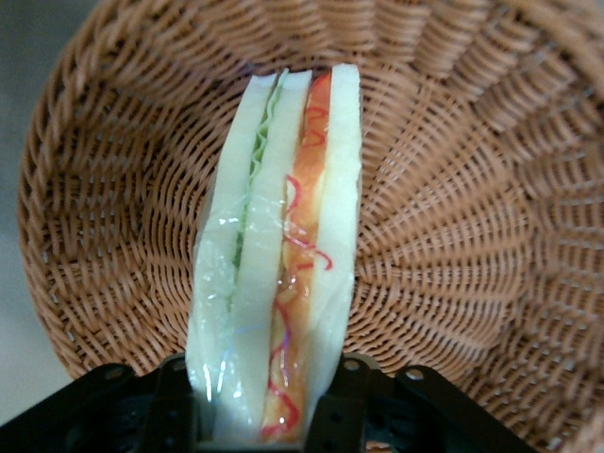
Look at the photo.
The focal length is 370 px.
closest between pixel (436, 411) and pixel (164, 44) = pixel (436, 411)
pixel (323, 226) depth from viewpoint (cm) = 11.6
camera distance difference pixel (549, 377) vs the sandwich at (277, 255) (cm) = 6.7
